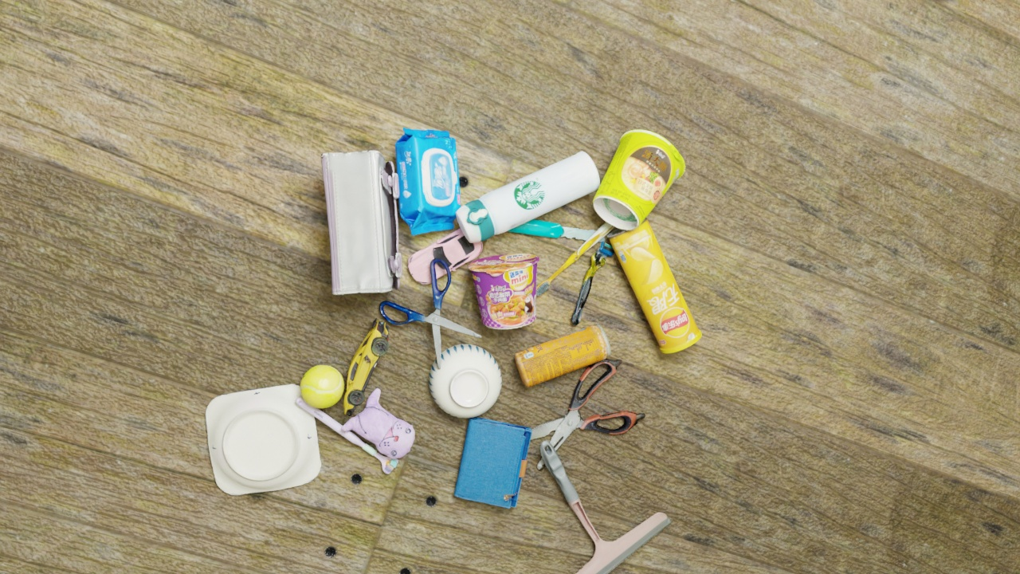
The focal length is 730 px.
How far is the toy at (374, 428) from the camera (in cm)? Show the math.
Edge pixels: (362, 410), (409, 452)
True size across the view ≈ 9.8 cm
Size in pixels = sqrt((409 - 362)^2 + (452 - 410)^2) = 63 px
Distance = focal length * true size / size in pixels = 730 * 9.8 / 63 = 113.6 cm
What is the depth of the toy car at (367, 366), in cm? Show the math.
Edge pixels: (384, 321), (343, 412)
True size across the view ≈ 15.2 cm
Size in pixels = sqrt((384 - 343)^2 + (412 - 321)^2) = 100 px
Distance = focal length * true size / size in pixels = 730 * 15.2 / 100 = 111.0 cm
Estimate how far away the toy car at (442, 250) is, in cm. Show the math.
Edge pixels: (413, 278), (481, 241)
True size across the view ≈ 12.0 cm
Size in pixels = sqrt((481 - 413)^2 + (278 - 241)^2) = 77 px
Distance = focal length * true size / size in pixels = 730 * 12.0 / 77 = 113.8 cm
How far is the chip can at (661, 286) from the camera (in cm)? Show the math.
Edge pixels: (628, 231), (685, 349)
True size across the view ≈ 21.0 cm
Size in pixels = sqrt((685 - 628)^2 + (349 - 231)^2) = 131 px
Distance = focal length * true size / size in pixels = 730 * 21.0 / 131 = 117.0 cm
